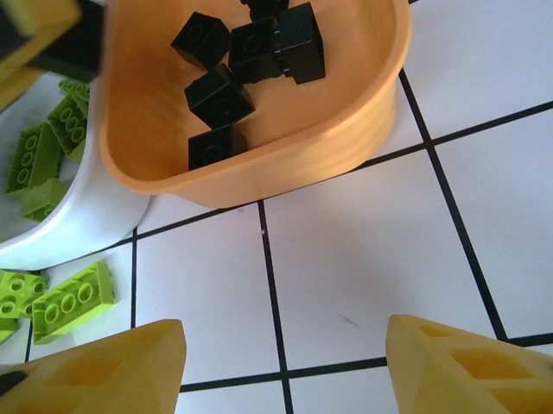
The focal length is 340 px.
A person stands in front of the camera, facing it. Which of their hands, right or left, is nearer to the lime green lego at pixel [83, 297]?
right

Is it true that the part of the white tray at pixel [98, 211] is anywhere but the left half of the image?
no

